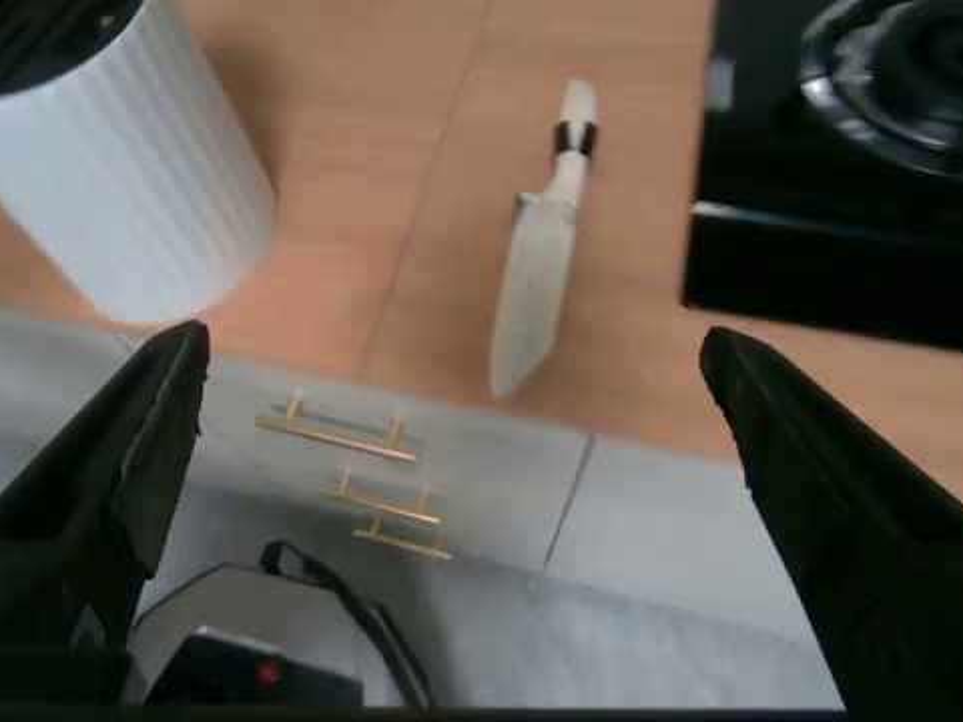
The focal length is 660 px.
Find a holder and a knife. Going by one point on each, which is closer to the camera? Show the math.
Holder: at (103, 149), depth ≈ 33.3 cm
Knife: at (538, 261), depth ≈ 41.0 cm
Comparison: 33.3 < 41.0
Closer: holder
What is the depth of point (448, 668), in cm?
104.2
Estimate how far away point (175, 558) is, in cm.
117.6
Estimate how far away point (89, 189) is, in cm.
34.3
